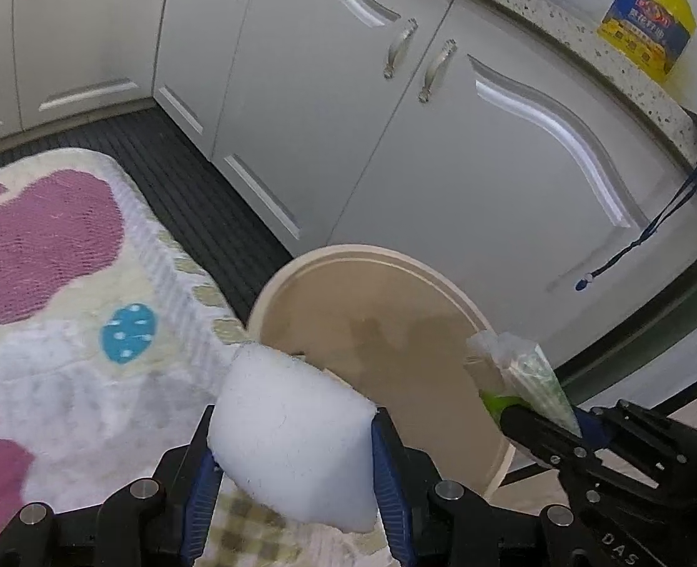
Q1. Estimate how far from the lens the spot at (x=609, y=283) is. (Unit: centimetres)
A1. 41.2 centimeters.

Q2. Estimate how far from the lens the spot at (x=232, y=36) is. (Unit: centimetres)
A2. 72.5 centimeters.

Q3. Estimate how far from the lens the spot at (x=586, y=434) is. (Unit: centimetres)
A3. 16.6 centimeters.

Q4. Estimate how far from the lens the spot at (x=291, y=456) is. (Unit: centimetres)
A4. 9.2 centimeters.

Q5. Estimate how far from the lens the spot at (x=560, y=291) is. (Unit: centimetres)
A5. 46.8 centimeters.

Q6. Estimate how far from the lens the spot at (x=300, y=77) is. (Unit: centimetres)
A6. 65.2 centimeters.

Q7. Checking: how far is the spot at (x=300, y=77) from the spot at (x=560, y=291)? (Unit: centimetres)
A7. 57.0 centimeters.

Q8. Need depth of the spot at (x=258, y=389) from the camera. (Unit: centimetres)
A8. 9.9 centimeters.

